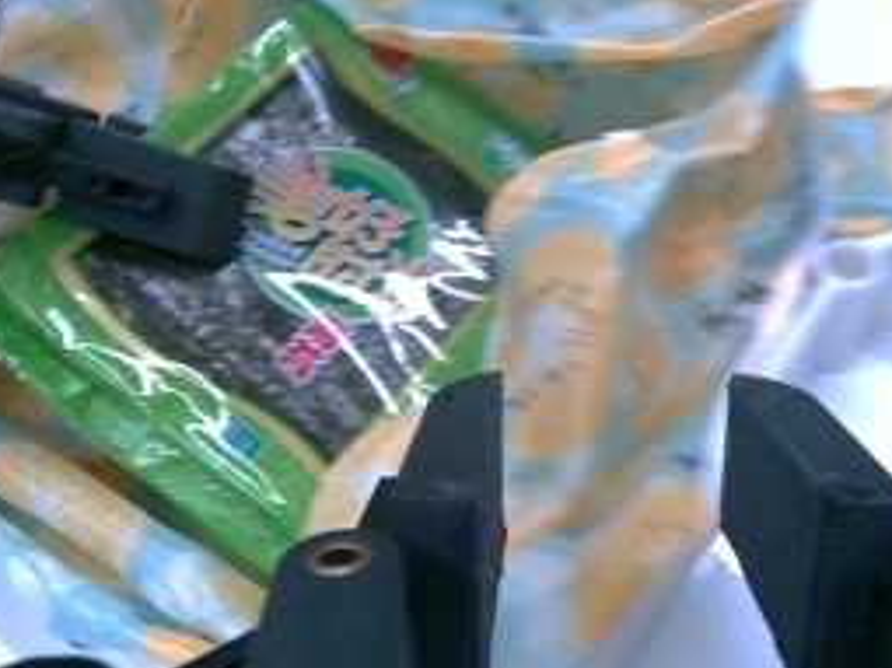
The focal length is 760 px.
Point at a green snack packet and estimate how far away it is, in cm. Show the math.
Location: (225, 368)
Endpoints: (89, 434), (462, 85)
Apparent size = √((462 − 89)² + (434 − 85)²) = 511 px
Actual size ≈ 12.8 cm
Depth = focal length × actual size / apparent size = 760 × 12.8 / 511 = 19.0 cm
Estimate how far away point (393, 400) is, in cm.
18.3
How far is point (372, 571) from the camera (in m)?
0.068
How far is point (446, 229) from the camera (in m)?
0.199
